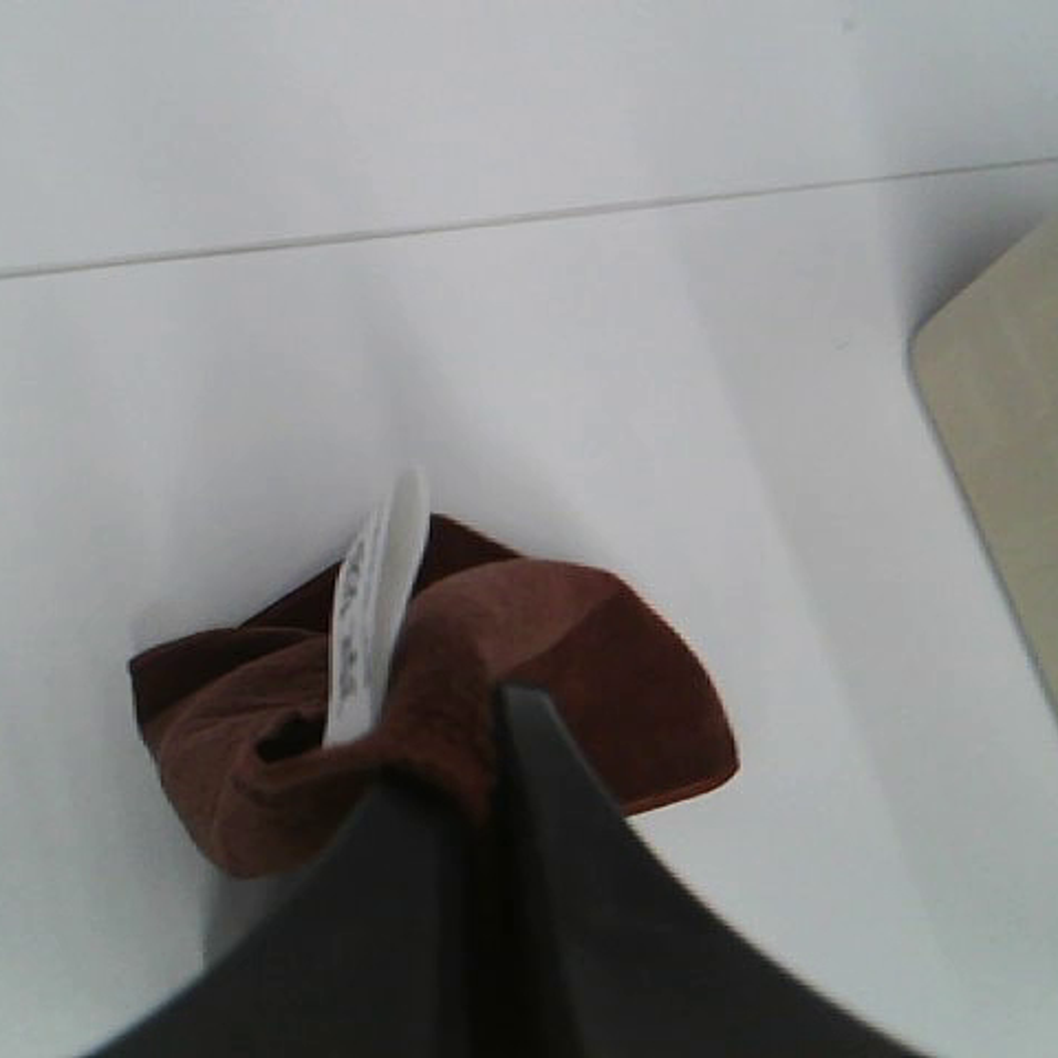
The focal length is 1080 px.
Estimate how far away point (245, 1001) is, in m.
0.06
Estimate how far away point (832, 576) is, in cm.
48.2
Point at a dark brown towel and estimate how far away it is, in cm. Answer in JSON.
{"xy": [230, 699], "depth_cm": 37.6}
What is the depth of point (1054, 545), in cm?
46.3
